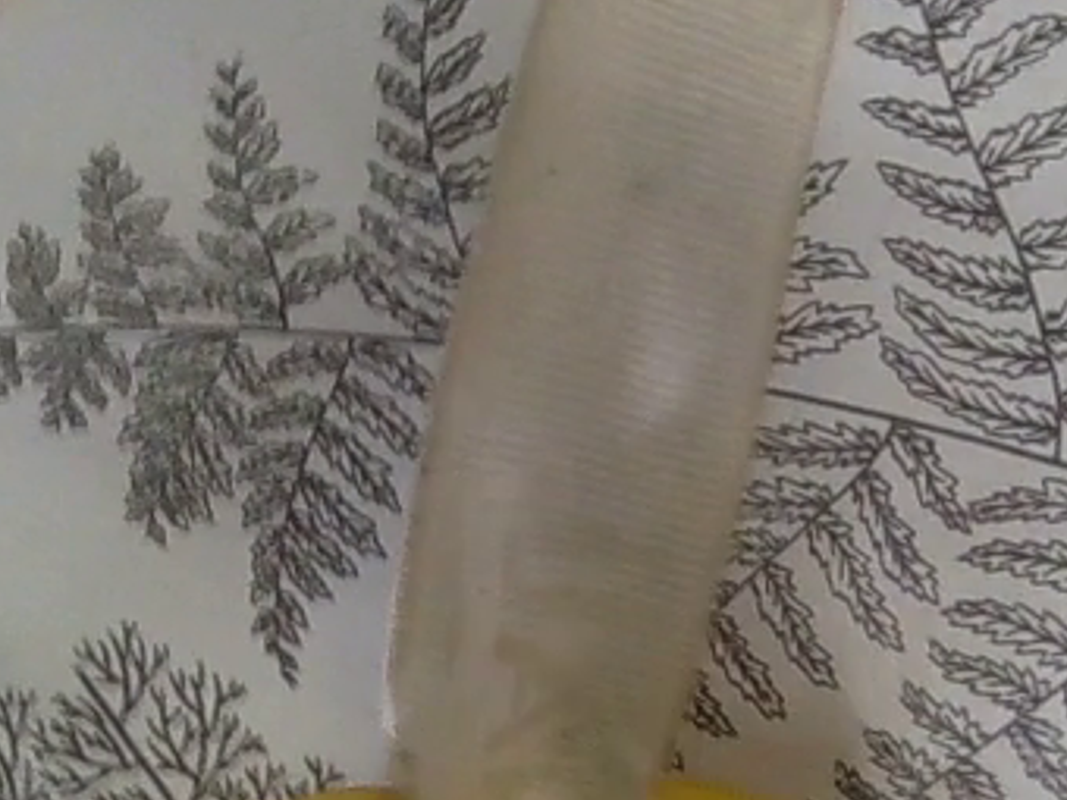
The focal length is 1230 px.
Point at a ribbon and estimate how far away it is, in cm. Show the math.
Pixel: (635, 318)
Opposite edges: (454, 332), (764, 397)
Span in pixels = √((764 - 454)² + (397 - 332)²) = 317 px
Actual span ≈ 2.5 cm
Distance from the camera = focal length · actual span / span in pixels = 1230 · 2.5 / 317 = 9.7 cm
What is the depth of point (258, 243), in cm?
9.6
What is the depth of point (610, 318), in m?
0.10
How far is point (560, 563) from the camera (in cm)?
9.4
